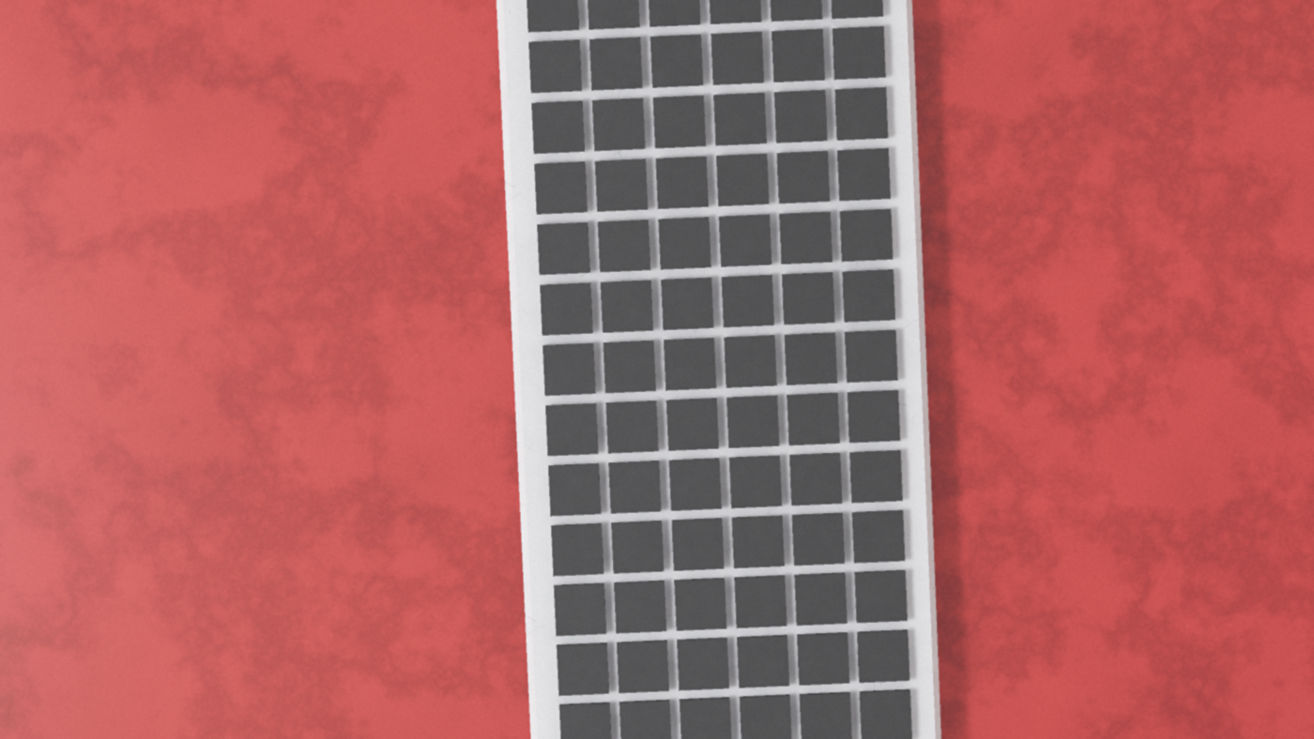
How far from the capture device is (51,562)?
0.908 metres

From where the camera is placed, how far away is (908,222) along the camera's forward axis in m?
0.888

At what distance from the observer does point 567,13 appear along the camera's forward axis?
88.2 centimetres

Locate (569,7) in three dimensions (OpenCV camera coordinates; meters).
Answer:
(-0.027, -0.113, 0.882)

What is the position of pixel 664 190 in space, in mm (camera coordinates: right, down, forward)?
(2, -56, 885)

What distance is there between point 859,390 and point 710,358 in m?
0.048

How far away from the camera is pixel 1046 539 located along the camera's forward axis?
0.907 m

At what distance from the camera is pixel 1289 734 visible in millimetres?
910

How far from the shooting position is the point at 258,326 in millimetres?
904

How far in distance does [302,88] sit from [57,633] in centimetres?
19.2

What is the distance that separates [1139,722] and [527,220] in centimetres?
25.4

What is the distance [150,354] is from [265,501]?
0.059 m

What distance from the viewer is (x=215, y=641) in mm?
909

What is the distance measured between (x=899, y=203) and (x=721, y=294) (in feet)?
0.206

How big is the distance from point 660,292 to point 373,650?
14.9cm

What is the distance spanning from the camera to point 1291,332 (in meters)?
0.903

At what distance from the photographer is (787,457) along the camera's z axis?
0.892 metres

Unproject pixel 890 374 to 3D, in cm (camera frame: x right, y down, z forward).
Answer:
(7.3, 0.2, 88.7)
